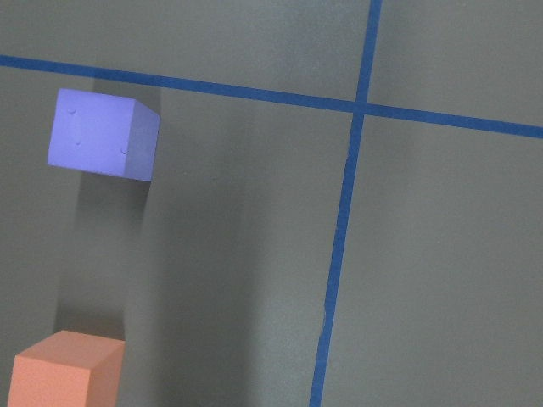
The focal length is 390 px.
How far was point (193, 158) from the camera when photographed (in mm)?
358

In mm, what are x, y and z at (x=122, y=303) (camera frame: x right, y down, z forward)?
(-137, 93, 359)

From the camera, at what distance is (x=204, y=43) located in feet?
1.174

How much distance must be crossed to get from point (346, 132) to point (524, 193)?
168 millimetres

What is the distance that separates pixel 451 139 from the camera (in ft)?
1.149

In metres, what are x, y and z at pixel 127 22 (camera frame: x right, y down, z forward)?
(-0.133, -0.166, 0.360)

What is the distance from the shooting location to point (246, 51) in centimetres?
35.7

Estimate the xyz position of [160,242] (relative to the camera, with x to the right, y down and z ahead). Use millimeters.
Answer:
(-101, 37, 358)

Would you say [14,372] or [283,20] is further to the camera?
[283,20]

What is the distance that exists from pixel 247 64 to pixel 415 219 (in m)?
0.206

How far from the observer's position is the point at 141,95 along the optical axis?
0.359 meters

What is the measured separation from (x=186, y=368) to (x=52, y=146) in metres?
0.222

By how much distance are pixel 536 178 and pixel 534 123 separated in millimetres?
49

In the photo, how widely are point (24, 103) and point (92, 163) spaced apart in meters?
0.131

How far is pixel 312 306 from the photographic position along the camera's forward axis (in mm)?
353

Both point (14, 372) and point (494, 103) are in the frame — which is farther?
point (494, 103)

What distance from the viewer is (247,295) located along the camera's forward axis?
1.166 ft

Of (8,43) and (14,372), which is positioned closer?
(14,372)

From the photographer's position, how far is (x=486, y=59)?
0.350m

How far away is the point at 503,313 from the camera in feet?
1.143

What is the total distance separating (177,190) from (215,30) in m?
0.150
